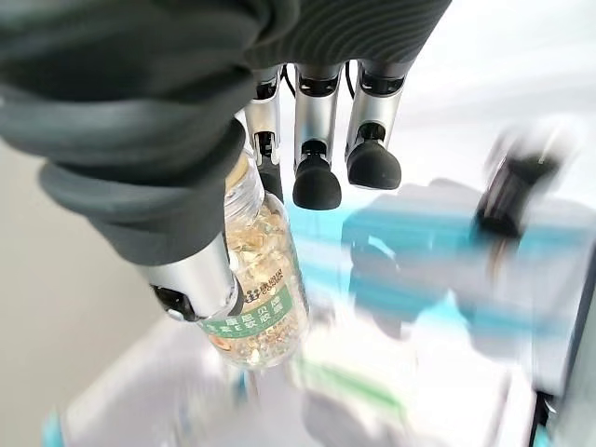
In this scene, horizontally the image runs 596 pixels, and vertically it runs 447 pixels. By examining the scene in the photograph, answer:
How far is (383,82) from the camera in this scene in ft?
0.352

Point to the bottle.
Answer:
(263, 290)

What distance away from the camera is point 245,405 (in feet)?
1.345

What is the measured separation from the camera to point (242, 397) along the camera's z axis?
0.417 metres

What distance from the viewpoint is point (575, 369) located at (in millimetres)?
218

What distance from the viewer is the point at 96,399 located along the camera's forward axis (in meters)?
0.422

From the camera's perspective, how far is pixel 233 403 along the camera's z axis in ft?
1.360
